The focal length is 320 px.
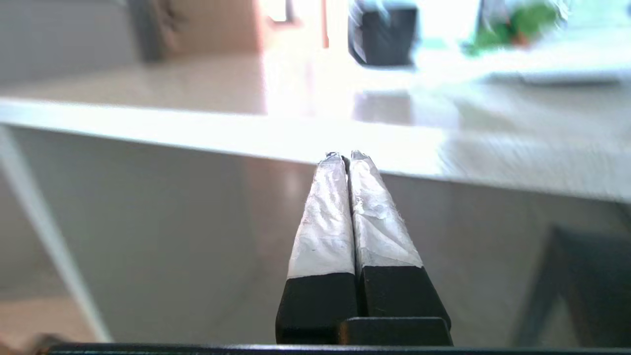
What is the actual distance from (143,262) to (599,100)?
0.944 meters

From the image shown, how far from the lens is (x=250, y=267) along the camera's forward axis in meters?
1.338

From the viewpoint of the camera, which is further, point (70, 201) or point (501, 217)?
point (501, 217)

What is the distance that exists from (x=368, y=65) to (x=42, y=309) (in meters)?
1.513

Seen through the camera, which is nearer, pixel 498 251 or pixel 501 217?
pixel 498 251

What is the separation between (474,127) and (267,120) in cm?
17.6

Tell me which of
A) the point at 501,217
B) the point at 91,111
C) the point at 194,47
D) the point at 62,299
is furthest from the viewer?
the point at 194,47

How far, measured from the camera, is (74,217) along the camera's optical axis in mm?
660

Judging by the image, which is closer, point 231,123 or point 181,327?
point 231,123

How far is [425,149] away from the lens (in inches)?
9.77

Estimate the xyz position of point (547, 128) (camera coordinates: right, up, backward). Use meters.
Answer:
(0.170, 0.039, -0.234)

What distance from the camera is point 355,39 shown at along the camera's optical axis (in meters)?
0.466

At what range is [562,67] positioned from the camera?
35.0 cm

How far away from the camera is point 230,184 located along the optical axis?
113.4 cm

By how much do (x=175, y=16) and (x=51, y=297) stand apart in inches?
71.00

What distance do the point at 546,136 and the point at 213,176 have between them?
962 millimetres

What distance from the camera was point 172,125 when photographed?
1.155 ft

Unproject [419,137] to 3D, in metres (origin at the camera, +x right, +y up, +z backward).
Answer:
(0.080, 0.035, -0.248)

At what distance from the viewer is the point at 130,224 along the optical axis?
2.580ft

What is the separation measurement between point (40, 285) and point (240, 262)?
882 millimetres

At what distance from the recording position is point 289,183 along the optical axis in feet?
6.935

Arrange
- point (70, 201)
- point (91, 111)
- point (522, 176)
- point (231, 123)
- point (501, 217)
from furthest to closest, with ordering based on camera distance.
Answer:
point (501, 217) → point (70, 201) → point (91, 111) → point (231, 123) → point (522, 176)

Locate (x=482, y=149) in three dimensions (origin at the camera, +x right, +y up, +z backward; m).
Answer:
(0.121, 0.024, -0.231)
